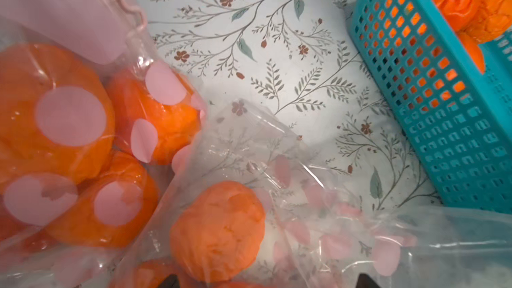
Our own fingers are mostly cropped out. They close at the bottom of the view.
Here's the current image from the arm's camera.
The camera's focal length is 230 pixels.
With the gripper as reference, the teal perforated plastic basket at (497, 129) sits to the right.
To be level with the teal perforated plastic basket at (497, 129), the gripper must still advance 8.2 centimetres.
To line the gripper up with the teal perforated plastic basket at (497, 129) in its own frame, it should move 15.6 centimetres right and 3.4 centimetres up.
